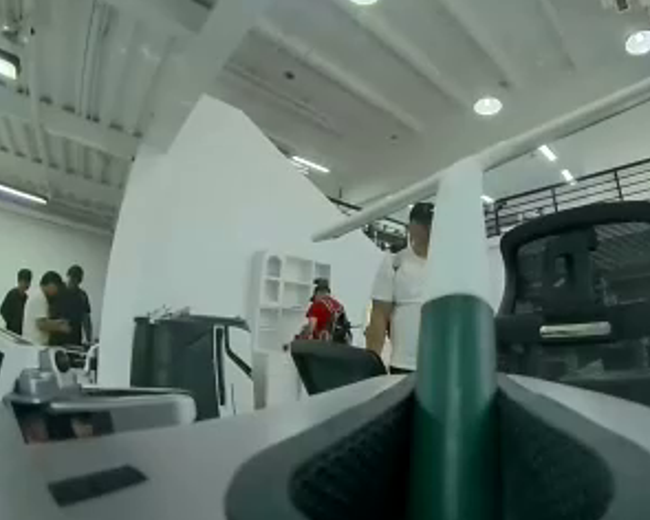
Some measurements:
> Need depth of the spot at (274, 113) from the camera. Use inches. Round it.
That's 258 in.
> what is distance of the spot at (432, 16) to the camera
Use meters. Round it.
4.14 m from the camera.
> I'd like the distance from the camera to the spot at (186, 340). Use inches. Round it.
Maybe 98 in.
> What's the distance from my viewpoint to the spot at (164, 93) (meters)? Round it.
2.26 m from the camera.
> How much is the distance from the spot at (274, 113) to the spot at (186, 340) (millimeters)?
Just about 5304 mm.
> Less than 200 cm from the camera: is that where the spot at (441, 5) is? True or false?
False.
